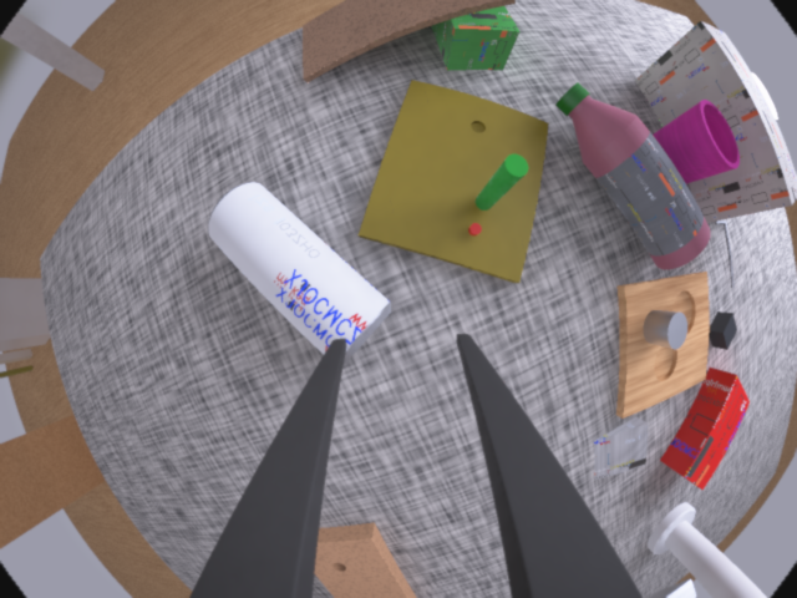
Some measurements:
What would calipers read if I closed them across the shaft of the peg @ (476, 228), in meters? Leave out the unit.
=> 0.008
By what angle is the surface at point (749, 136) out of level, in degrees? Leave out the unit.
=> 90
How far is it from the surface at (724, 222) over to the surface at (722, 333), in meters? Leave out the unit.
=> 0.140
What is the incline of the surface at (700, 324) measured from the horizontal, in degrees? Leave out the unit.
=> 1
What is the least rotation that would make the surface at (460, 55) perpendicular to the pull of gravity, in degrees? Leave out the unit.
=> 90
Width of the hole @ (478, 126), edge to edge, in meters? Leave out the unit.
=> 0.012
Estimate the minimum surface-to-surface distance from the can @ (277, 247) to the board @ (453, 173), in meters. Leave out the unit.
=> 0.022
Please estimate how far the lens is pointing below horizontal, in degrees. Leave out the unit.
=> 88
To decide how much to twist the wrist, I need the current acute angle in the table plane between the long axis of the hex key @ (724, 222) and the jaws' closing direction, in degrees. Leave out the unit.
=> 83
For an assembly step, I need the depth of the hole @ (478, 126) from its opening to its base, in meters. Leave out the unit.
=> 0.004
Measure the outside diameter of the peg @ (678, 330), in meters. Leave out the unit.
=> 0.031
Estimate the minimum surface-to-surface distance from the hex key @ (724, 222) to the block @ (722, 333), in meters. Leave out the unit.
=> 0.049
